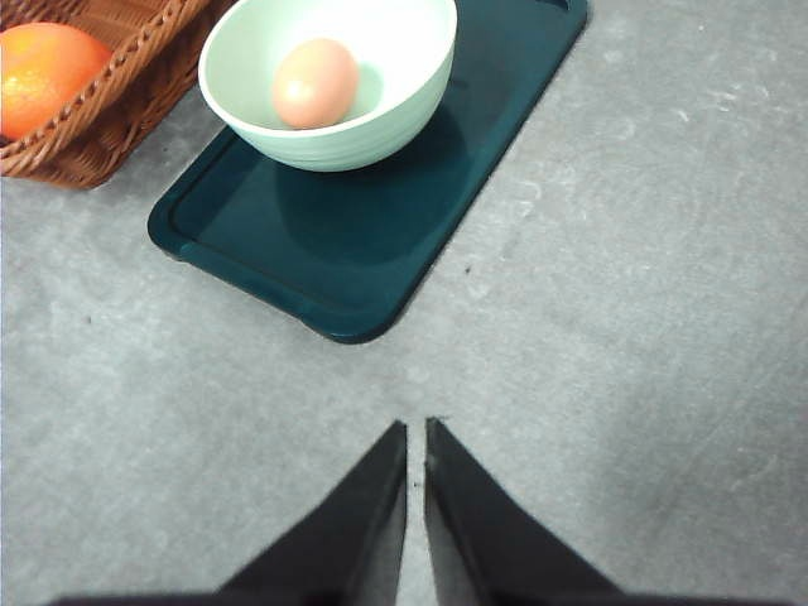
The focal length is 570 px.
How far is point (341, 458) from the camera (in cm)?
25.1
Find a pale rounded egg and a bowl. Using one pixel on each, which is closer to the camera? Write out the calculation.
Pale rounded egg: at (316, 82), depth ≈ 29.4 cm
Bowl: at (399, 41), depth ≈ 32.9 cm
Comparison: 29.4 < 32.9
Closer to the camera: pale rounded egg
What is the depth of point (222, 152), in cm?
34.6
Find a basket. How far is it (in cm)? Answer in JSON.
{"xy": [155, 37], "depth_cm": 31.4}
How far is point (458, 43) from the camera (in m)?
0.357
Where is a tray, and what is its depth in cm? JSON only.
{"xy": [335, 246], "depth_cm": 30.0}
